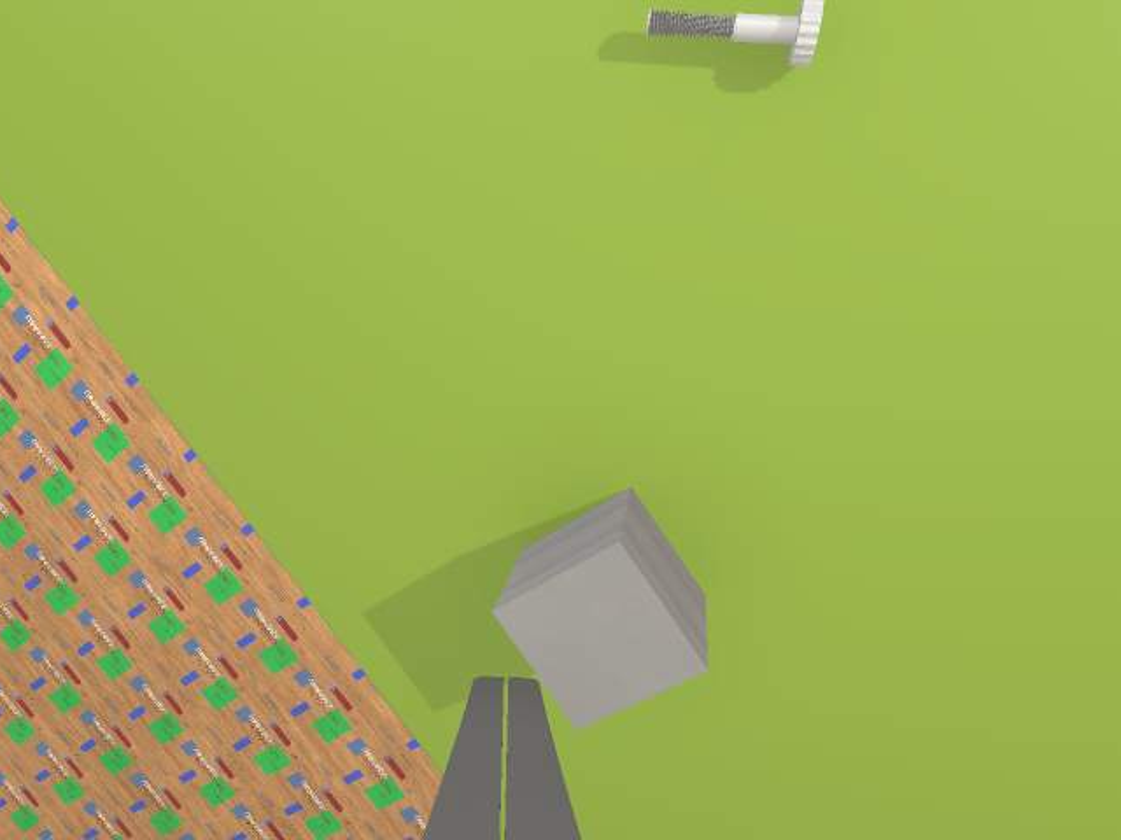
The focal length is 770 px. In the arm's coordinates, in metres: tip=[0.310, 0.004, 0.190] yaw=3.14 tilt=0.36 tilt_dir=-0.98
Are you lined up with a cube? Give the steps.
Cube: at (605, 611)
Spot straight below the gripper: (588, 474)
Gap right in the picture ≈ 0.010 m
Gap up in the picture ≈ -0.022 m
Picture right, in the arm's axes = (cos(yaw), sin(yaw)) = (cos(3.14), sin(3.14)) = (-1.000, 0.002)
Picture up, in the arm's axes = (-sin(yaw), cos(yaw)) = (-0.002, -1.000)
Move = gap right × picture right + gap up × picture up = 0.010 × (-1.000, 0.002) + (-0.022) × (-0.002, -1.000) = (-0.010, 0.022) m
Goal = tip + move = (0.310, 0.004) + (-0.010, 0.022) = (0.300, 0.026) m
Distance to move = √((-0.010)² + 0.022²) = 0.024 m
Lined up (within 0.02 m)? 0.024 ≥ 0.02, so no
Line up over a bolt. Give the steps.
Bolt: at (748, 28)
Spot straight below the gripper: (588, 474)
Gap right in the picture ≈ 0.032 m
Gap up in the picture ≈ 0.113 m
Picture right, in the arm's axes = (cos(yaw), sin(yaw)) = (cos(3.14), sin(3.14)) = (-1.000, 0.002)
Picture up, in the arm's axes = (-sin(yaw), cos(yaw)) = (-0.002, -1.000)
Move = gap right × picture right + gap up × picture up = 0.032 × (-1.000, 0.002) + 0.113 × (-0.002, -1.000) = (-0.032, -0.113) m
Goal = tip + move = (0.310, 0.004) + (-0.032, -0.113) = (0.278, -0.109) m
Distance to move = √((-0.032)² + (-0.113)²) = 0.117 m
Already lined up (within 0.02 m)? 0.117 ≥ 0.02, so no
